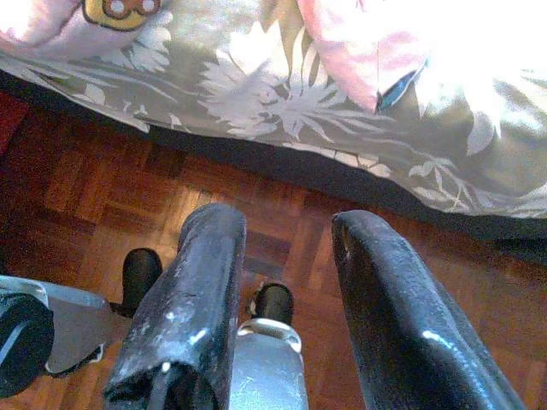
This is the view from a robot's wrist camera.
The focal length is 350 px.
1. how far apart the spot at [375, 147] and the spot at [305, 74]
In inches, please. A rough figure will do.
5
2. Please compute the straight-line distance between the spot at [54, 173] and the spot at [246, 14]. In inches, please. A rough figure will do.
25
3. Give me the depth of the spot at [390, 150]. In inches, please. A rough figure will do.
15
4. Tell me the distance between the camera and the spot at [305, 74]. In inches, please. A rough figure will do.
12
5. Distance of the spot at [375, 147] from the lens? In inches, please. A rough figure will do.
15
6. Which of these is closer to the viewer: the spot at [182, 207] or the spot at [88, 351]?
spot at [88, 351]
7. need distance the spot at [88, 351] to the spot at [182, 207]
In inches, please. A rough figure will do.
12
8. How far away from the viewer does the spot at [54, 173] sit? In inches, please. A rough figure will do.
28
